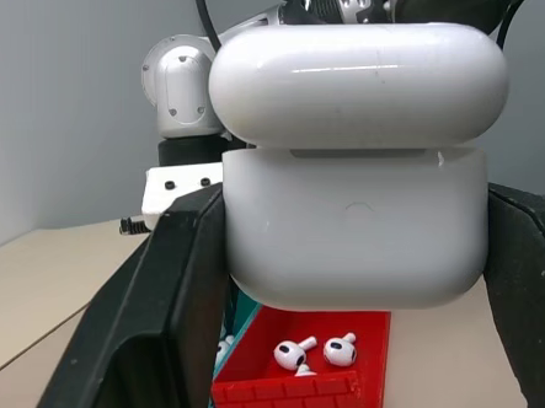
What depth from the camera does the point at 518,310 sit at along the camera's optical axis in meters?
0.077

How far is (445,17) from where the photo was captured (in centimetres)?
26.9

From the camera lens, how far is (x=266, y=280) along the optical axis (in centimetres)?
9.0

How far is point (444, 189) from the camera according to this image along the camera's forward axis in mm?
83

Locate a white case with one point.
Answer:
[356, 173]

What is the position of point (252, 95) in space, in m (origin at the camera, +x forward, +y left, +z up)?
(0.078, 0.003, 0.018)

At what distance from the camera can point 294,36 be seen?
3.05 inches

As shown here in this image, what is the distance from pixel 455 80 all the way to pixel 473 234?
0.091 ft

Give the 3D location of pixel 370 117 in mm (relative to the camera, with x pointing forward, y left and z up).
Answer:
(77, -16, 14)

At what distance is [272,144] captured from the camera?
0.084 meters

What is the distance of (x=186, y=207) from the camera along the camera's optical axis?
86mm

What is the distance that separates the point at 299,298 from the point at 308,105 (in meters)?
0.036

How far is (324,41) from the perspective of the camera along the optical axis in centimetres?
7.6

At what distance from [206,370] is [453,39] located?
0.065 m

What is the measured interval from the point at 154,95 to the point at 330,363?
8.10 inches
